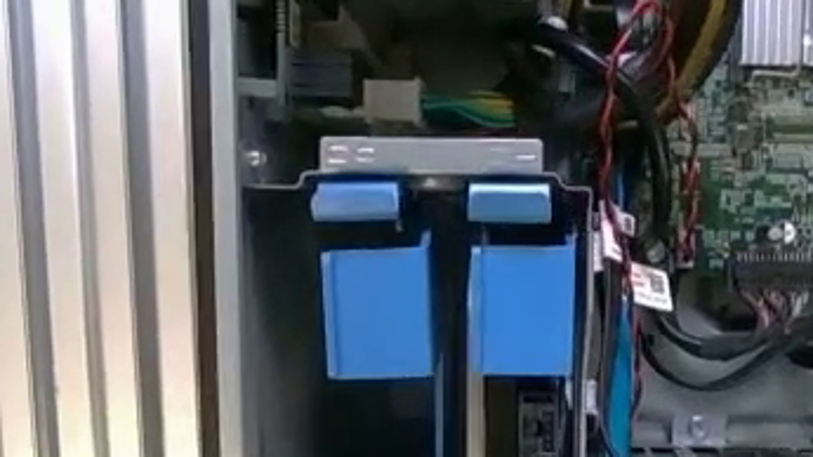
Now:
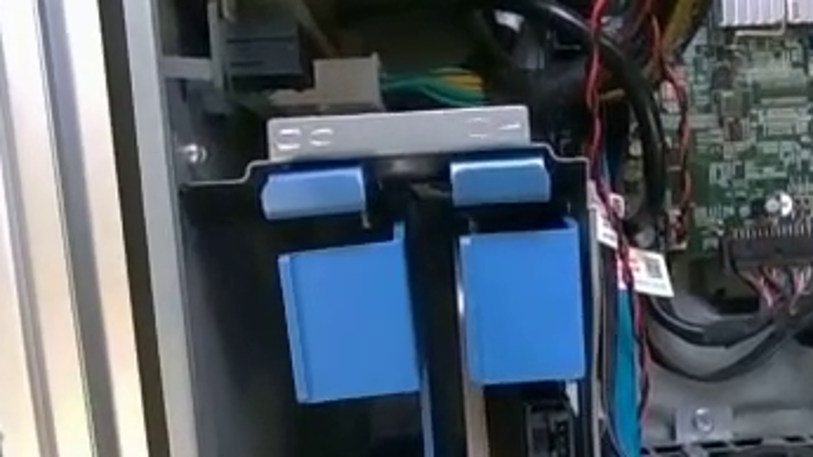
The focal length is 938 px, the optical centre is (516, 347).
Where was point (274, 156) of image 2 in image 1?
[324, 168]
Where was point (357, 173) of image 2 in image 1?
[393, 187]
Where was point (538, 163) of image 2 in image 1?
[544, 190]
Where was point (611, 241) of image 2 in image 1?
[617, 256]
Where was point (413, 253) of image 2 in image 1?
[437, 257]
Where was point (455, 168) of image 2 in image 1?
[473, 189]
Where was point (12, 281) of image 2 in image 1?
[77, 251]
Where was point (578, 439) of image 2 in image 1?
[566, 429]
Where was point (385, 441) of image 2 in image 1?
[402, 419]
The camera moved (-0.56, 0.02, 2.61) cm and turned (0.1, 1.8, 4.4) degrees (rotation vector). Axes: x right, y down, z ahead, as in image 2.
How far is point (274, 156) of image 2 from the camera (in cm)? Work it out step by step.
Same point in image 1: (324, 168)
Lens distortion: small
Without the rotation = (324, 168) rotated by (-0.1, -1.8, -4.4) degrees = (280, 185)
Parallax in y = 185 - 156 = 29 px
Pixels from centre = 185 - 347 = -162 px
Depth = (focal length × move down - pixels from centre × move ahead) / parallax = (938 × 0.02 - (-162) × 2.61) / 29 = (18.76 - (-422.82)) / 29 = 441.58 / 29 = 15.2 cm
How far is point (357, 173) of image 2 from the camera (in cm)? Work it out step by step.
Same point in image 1: (393, 187)
Lens distortion: small
Without the rotation = (393, 187) rotated by (-0.1, -1.8, -4.4) degrees = (351, 199)
Parallax in y = 199 - 173 = 26 px
Pixels from centre = 199 - 347 = -148 px
Depth = (focal length × move down - pixels from centre × move ahead) / parallax = (938 × 0.02 - (-148) × 2.61) / 26 = (18.76 - (-386.28)) / 26 = 405.04 / 26 = 15.6 cm
